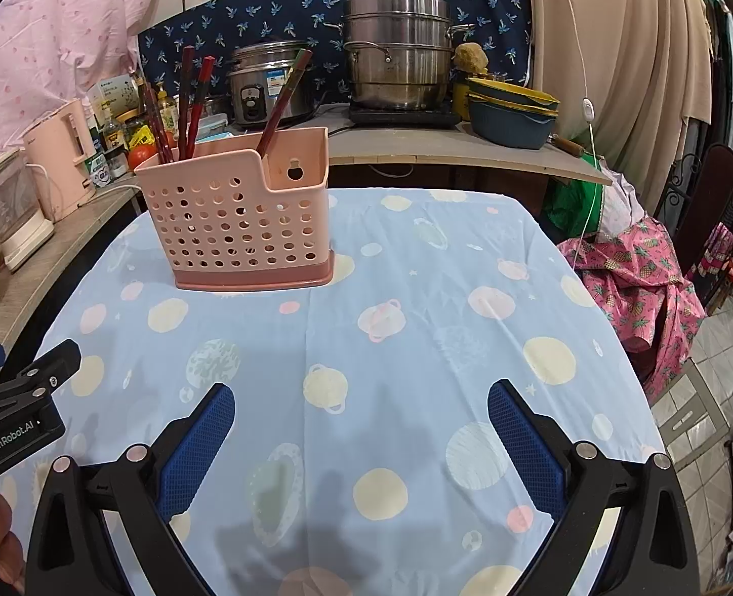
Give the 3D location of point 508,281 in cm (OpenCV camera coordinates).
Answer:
(15.3, -1.7, 31.3)

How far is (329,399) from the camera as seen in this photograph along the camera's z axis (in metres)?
0.220

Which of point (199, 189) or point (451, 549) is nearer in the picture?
point (451, 549)

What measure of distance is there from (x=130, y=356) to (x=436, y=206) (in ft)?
1.403

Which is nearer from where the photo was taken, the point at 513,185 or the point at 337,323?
the point at 337,323

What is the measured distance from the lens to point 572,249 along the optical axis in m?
0.714

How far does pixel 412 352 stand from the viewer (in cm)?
25.1

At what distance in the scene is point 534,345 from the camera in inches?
9.85

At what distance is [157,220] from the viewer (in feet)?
0.841

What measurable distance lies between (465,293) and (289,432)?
0.675ft

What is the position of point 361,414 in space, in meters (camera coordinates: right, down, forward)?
(-0.003, 0.082, 0.212)

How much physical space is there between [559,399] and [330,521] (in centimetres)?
19.4

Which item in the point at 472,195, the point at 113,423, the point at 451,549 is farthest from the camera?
the point at 472,195

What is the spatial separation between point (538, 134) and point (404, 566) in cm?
79.6

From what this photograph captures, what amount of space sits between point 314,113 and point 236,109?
233mm

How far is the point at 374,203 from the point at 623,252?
69.5cm

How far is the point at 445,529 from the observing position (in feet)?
0.493

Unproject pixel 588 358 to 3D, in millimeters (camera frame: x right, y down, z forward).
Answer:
(207, 56, 236)

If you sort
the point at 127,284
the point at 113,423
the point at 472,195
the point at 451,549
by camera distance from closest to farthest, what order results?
1. the point at 451,549
2. the point at 113,423
3. the point at 127,284
4. the point at 472,195

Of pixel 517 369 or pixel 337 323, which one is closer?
pixel 517 369

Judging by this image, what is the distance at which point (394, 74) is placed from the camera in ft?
1.938

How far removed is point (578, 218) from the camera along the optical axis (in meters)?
0.700

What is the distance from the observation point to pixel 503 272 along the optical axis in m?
0.325
